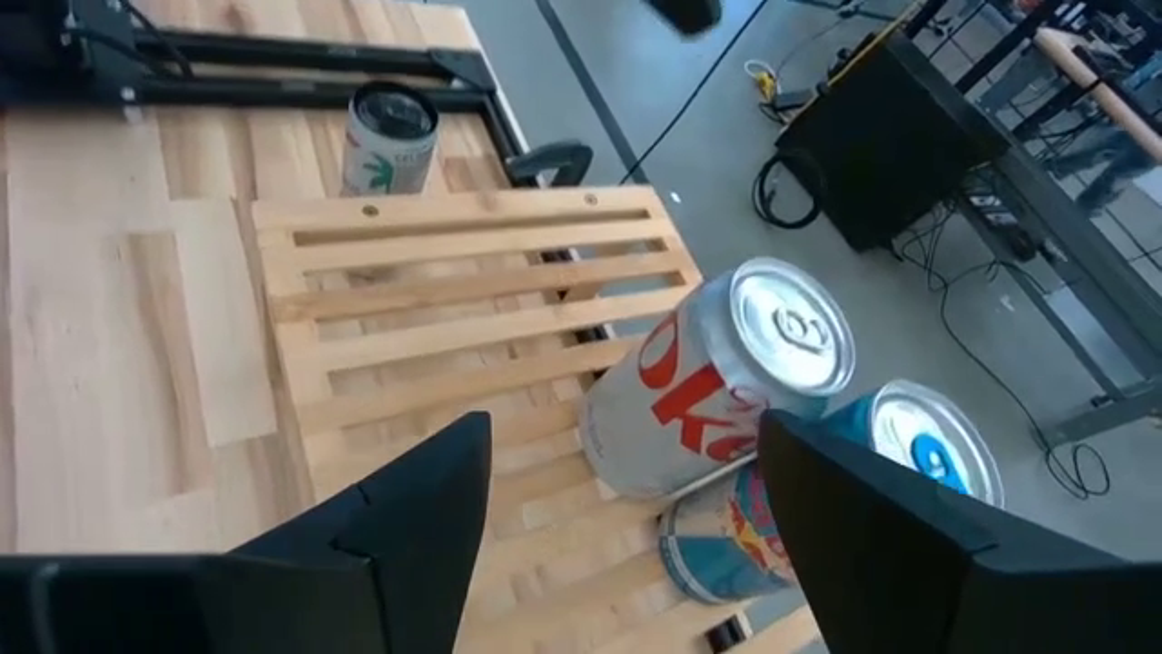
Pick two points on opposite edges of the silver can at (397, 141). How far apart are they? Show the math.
Physical size ≈ 5.5 cm
Opposite edges: (345, 137), (434, 144)
Apparent size = √((434 - 345)² + (144 - 137)²) = 89 px
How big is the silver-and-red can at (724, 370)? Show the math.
Physical size ≈ 12.8 cm
Opposite edges: (584, 446), (838, 309)
Apparent size = √((838 - 584)² + (446 - 309)²) = 289 px
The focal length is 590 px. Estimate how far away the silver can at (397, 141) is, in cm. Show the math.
Distance from the camera = focal length × physical size / apparent size = 590 × 5.5 / 89 = 36.5 cm
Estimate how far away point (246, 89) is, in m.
0.514
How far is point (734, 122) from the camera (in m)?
2.525
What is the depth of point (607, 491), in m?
0.283
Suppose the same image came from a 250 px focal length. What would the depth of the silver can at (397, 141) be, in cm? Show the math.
Distance from the camera = focal length × physical size / apparent size = 250 × 5.5 / 89 = 15.4 cm
